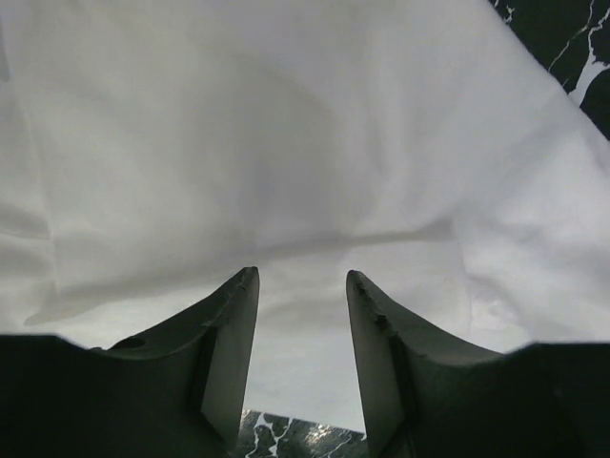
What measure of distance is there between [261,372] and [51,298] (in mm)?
109

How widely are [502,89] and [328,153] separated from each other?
7.8cm

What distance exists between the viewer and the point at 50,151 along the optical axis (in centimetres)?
13.1

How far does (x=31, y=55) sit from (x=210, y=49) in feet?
0.181

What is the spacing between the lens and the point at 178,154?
0.459ft

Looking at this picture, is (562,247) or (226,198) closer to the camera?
(226,198)

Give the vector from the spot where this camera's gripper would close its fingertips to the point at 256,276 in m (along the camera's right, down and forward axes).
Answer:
(-0.018, -0.001, 0.002)

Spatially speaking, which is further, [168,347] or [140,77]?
[140,77]

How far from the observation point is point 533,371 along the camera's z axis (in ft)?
0.115

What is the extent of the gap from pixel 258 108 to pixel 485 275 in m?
0.151

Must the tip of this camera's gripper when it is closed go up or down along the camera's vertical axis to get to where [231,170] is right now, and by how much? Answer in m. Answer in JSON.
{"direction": "up", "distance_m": 0.044}

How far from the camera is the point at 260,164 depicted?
14.9 cm

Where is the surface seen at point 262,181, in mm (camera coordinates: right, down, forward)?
(-18, -21, 153)

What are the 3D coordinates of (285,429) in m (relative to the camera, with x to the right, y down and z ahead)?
(-0.014, 0.129, 0.241)

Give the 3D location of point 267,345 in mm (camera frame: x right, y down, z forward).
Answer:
(-21, 60, 196)

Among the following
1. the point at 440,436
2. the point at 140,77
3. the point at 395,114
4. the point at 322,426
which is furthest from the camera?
the point at 322,426

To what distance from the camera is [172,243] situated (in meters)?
0.157

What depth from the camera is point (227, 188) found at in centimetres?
15.1

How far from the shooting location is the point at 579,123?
0.559 ft

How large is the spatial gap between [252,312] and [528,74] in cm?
14.9

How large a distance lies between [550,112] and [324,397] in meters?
0.195

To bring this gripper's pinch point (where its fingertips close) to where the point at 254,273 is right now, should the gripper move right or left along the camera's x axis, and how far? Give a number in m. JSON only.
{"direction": "left", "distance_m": 0.018}

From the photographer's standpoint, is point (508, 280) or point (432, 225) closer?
point (432, 225)

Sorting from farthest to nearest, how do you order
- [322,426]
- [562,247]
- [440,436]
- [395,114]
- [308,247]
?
[322,426] → [562,247] → [308,247] → [395,114] → [440,436]

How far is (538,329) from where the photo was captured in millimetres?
239

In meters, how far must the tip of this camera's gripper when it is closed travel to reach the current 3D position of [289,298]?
0.037

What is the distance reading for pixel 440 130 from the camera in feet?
0.516
